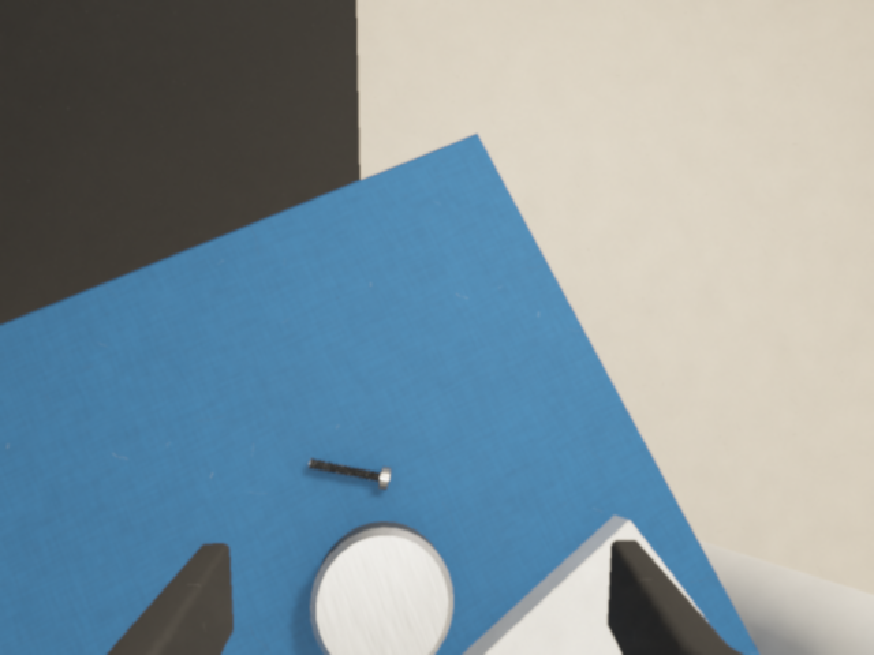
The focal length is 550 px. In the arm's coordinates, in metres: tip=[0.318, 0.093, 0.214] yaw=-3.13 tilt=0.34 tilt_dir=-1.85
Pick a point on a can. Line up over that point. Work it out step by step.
Can: at (381, 594)
Where the gripper would land: (381, 480)
Error right in the image ≈ 0.000 m
Error up in the image ≈ -0.063 m
Image right, in the arm's axes = (cos(yaw), sin(yaw)) = (cos(-3.13), sin(-3.13)) = (-1.000, -0.012)
Image up, in the arm's axes = (-sin(yaw), cos(yaw)) = (0.012, -1.000)
Move = error right * image right + error up * image up = 0.000 * (-1.000, -0.012) + (-0.063) * (0.012, -1.000) = (-0.001, 0.063) m
Goal = tip + move = (0.318, 0.093) + (-0.001, 0.063) = (0.317, 0.156) m
Length of the move = sqrt((-0.001)^2 + 0.063^2) = 0.063 m
Lined up before the move (within 0.02 m)? 0.063 >= 0.02, so no
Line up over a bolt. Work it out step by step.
Bolt: at (353, 471)
Where the gripper would land: (381, 480)
Error right in the image ≈ -0.019 m
Error up in the image ≈ 0.006 m
Image right, in the arm's axes = (cos(yaw), sin(yaw)) = (cos(-3.13), sin(-3.13)) = (-1.000, -0.012)
Image up, in the arm's axes = (-sin(yaw), cos(yaw)) = (0.012, -1.000)
Move = error right * image right + error up * image up = -0.019 * (-1.000, -0.012) + 0.006 * (0.012, -1.000) = (0.019, -0.006) m
Goal = tip + move = (0.318, 0.093) + (0.019, -0.006) = (0.337, 0.087) m
Length of the move = sqrt(0.019^2 + (-0.006)^2) = 0.01992 m
Lined up before the move (within 0.02 m)? 0.01992 < 0.02, so yes
